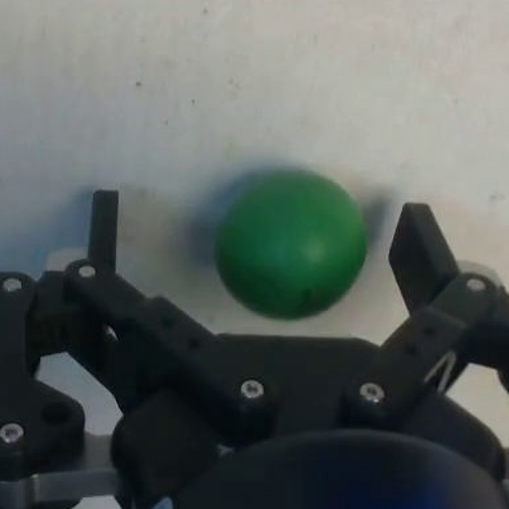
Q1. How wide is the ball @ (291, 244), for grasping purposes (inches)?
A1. Approximately 1.6 in.

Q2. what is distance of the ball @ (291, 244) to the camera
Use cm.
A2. The depth is 21.7 cm.

